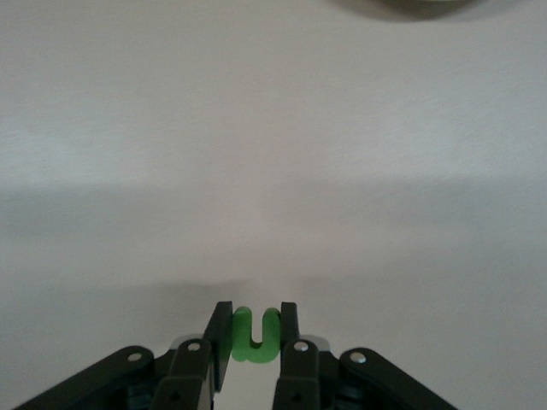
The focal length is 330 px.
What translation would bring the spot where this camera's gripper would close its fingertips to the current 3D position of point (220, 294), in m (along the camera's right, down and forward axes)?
(-0.026, -0.006, 0.052)

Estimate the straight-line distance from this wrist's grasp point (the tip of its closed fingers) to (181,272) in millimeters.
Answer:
74

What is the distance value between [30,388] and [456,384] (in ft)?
0.943

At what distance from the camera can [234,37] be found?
0.202 meters

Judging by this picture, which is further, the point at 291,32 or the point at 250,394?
the point at 250,394

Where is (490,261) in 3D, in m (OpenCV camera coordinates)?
(0.145, 0.036, 0.222)

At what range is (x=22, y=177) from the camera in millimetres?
203

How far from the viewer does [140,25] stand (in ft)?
0.651

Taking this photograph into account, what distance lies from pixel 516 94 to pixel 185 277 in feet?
0.803

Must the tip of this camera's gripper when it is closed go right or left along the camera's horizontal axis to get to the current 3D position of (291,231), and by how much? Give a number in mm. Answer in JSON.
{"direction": "right", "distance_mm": 20}

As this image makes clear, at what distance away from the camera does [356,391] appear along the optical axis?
0.340 feet

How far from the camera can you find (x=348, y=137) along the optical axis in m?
0.210

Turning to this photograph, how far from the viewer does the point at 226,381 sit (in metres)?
0.222

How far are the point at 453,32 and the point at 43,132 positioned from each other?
0.863ft

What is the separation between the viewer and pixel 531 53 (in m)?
0.211

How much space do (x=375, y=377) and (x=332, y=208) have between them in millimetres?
125

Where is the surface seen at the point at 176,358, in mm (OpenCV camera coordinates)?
(-34, 50, 111)

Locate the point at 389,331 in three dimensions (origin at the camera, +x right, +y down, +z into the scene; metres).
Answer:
(0.077, 0.084, 0.223)

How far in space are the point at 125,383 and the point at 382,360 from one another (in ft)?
0.269

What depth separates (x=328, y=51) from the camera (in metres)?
0.205

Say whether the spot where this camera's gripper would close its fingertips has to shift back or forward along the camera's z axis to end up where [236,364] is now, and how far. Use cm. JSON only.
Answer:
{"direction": "forward", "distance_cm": 5.6}

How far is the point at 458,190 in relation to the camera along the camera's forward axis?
21.7 cm

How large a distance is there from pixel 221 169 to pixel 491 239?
0.185 meters
